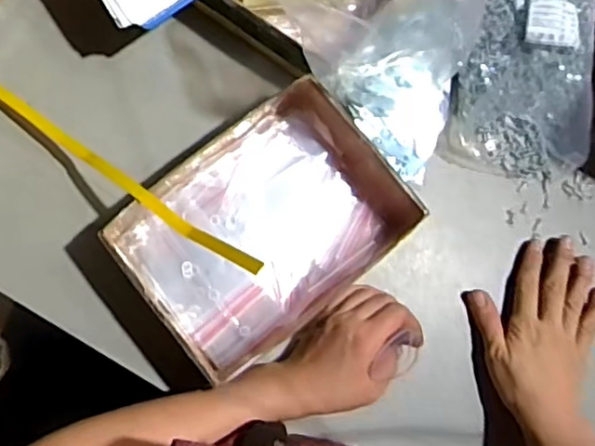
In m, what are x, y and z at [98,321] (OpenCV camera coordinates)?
(-0.193, 0.096, 0.595)

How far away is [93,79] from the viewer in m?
0.64

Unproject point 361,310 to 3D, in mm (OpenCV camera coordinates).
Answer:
(55, 80, 597)

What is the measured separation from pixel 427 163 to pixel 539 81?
0.14 meters

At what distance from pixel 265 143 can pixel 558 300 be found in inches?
12.55

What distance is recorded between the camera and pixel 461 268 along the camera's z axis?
0.67 m

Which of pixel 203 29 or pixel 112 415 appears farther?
pixel 203 29

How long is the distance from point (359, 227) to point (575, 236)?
22.6cm

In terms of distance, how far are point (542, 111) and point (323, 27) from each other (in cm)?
25.1

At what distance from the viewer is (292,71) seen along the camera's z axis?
627 millimetres

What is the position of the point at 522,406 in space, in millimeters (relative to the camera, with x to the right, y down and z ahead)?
(197, 163, 612)

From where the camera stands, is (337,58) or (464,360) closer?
(337,58)

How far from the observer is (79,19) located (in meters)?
0.63

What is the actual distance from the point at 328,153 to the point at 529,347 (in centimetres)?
25.6

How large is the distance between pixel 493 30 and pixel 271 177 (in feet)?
0.86

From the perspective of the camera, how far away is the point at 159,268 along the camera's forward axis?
60.1 centimetres

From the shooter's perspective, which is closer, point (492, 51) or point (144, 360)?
point (144, 360)

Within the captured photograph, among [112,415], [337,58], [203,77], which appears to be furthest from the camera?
[203,77]

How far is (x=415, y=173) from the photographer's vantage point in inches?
26.30

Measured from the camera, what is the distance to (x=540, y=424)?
59.8 cm

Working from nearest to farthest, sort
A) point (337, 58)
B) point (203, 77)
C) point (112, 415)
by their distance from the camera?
point (112, 415), point (337, 58), point (203, 77)

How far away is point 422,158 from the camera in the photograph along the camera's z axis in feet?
2.18

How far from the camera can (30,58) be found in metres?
0.63
